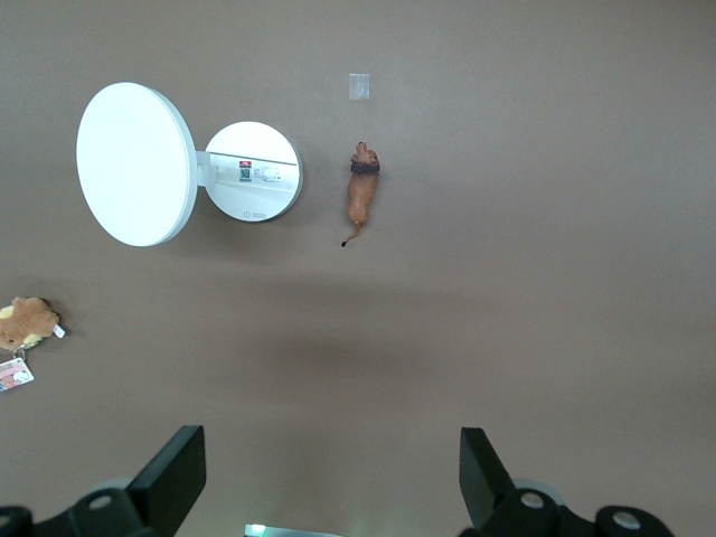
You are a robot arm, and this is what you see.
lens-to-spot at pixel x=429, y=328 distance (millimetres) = 587
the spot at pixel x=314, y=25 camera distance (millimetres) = 513
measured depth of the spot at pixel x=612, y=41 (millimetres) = 513
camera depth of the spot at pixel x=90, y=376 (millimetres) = 607
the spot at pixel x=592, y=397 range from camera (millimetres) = 605
